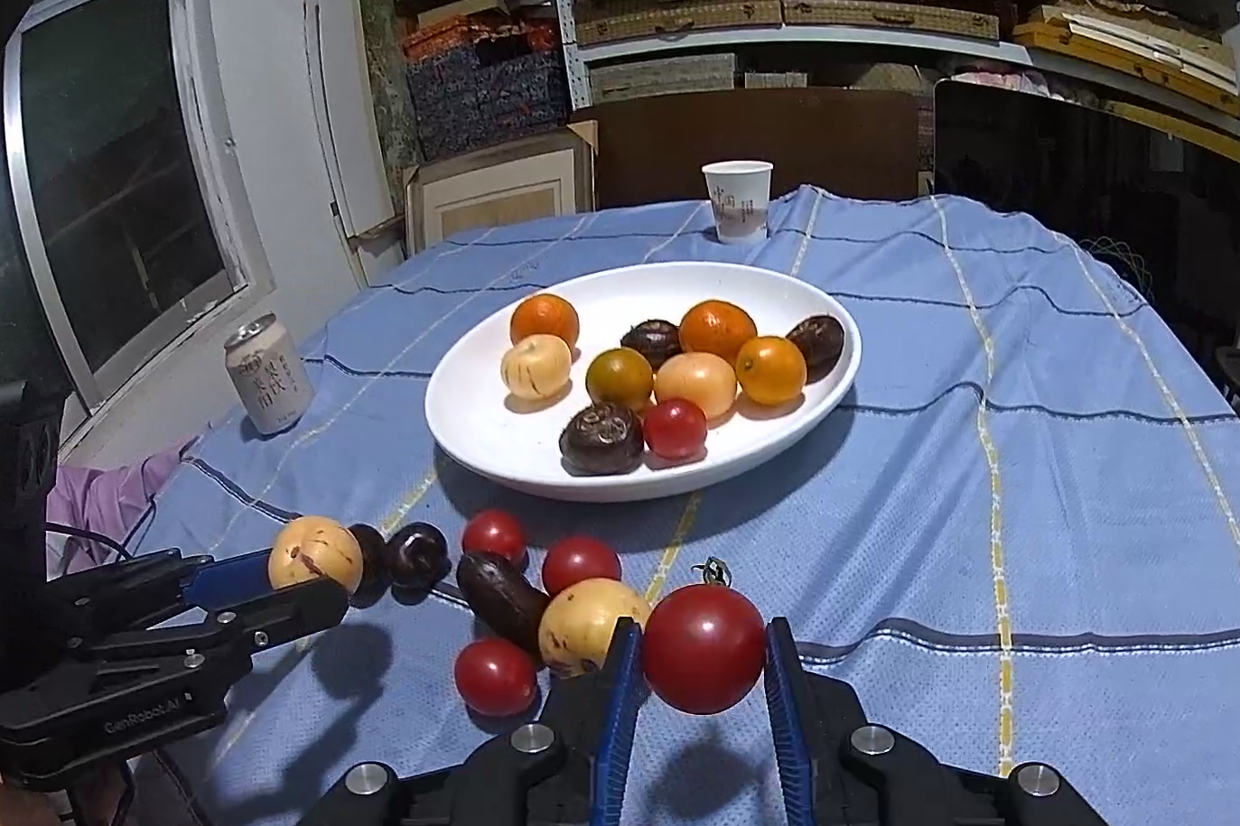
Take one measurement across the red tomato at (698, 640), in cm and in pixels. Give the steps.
Actual span ~ 2.9 cm
Edges: (665, 596), (742, 698)
Span in the image = sqrt((742 - 665)**2 + (698 - 596)**2) = 128 px
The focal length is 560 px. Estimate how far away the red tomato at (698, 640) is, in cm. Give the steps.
Depth = focal length * actual span / span in the image = 560 * 2.9 / 128 = 12.7 cm
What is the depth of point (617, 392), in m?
0.284
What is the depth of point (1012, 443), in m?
0.266
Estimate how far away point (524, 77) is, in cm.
120.8
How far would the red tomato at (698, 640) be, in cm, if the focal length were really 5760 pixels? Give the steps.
Depth = focal length * actual span / span in the image = 5760 * 2.9 / 128 = 130.5 cm
